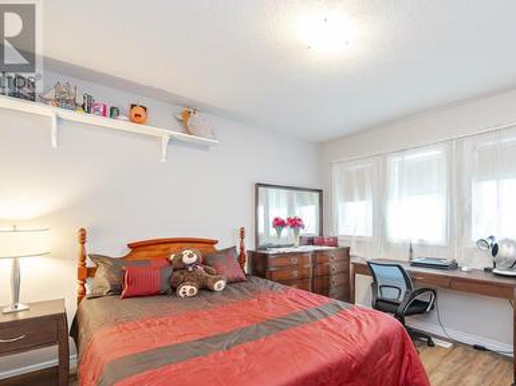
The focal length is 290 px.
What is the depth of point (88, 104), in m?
2.387
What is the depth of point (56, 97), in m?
2.271
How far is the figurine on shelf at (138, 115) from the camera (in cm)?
262.9
